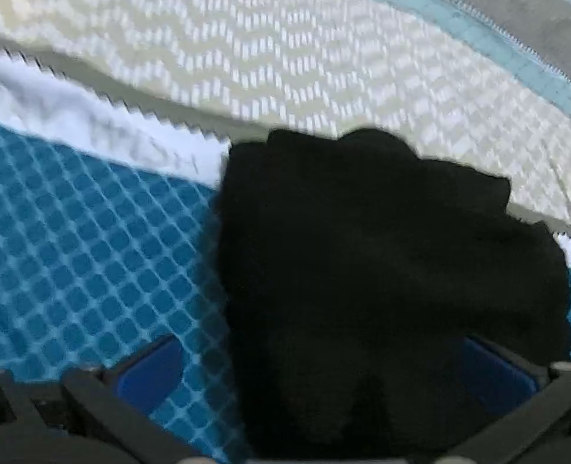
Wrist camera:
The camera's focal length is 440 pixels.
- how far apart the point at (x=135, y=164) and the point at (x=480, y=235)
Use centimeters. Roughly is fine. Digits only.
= 19
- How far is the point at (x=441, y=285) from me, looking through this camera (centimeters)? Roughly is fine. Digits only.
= 20
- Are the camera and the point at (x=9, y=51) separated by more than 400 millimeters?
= Nope
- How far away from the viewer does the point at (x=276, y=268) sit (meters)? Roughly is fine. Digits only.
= 0.18
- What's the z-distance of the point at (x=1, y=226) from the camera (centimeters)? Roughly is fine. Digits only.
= 17
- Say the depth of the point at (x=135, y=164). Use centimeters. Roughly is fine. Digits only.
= 22
